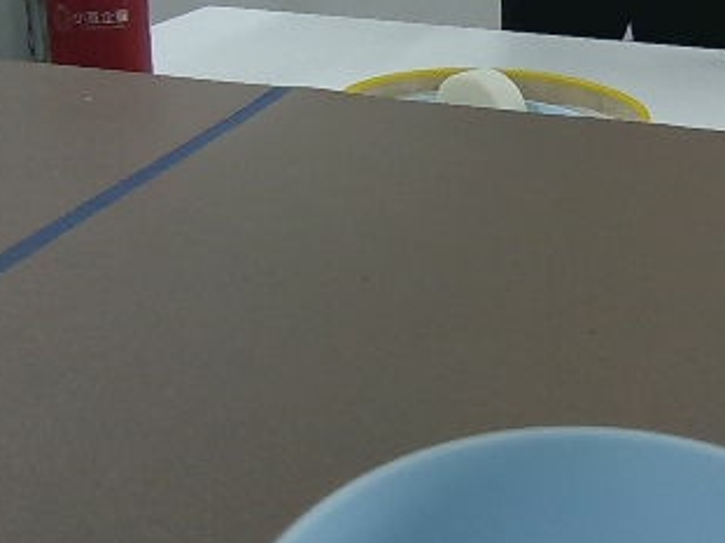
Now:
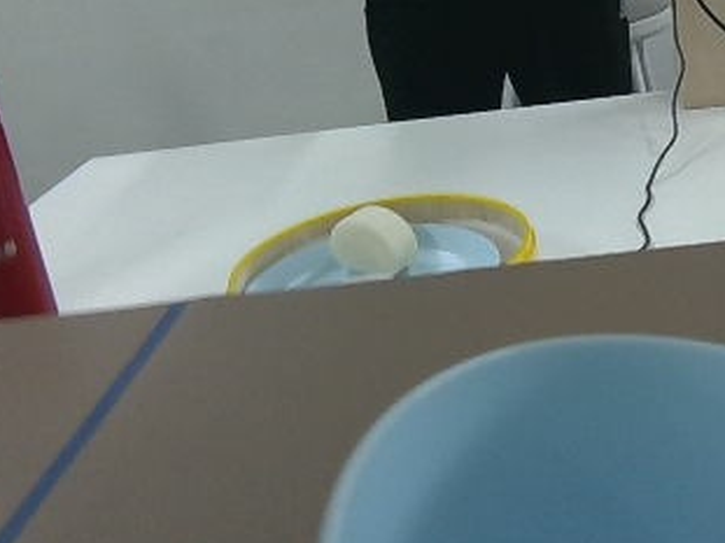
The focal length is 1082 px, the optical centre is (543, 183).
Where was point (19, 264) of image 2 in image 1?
[127, 35]
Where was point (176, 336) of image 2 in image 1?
[272, 112]
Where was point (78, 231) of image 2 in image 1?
[184, 59]
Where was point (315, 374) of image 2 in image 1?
[414, 169]
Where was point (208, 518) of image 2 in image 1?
[281, 259]
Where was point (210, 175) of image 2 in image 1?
[321, 39]
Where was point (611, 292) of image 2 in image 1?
out of view
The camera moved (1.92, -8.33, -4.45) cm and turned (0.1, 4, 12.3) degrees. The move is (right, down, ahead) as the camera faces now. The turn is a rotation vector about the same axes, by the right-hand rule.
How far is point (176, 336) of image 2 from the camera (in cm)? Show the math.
Match in image 1: (272, 112)
Lens distortion: small
Corrected for the turn = (272, 112) rotated by (-0.1, -4, -12.3) degrees = (182, 181)
Disparity in y = 181 - 336 = -155 px
Pixels from centre = 181 - 183 = -2 px
Depth = (focal length * move down - pixels from centre * move ahead) / disparity = (1082 * (-8.33) - (-2) * (-4.45)) / (-155) = (-9013.06 - 8.9) / (-155) = -9021.96 / (-155) = 58.2 cm
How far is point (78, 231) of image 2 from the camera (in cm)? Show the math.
Match in image 1: (184, 59)
Lens distortion: small
Corrected for the turn = (184, 59) rotated by (-0.1, -4, -12.3) degrees = (80, 147)
Disparity in y = 147 - 231 = -84 px
Pixels from centre = 147 - 183 = -36 px
Depth = (focal length * move down - pixels from centre * move ahead) / disparity = (1082 * (-8.33) - (-36) * (-4.45)) / (-84) = (-9013.06 - 160.2) / (-84) = -9173.26 / (-84) = 109.2 cm
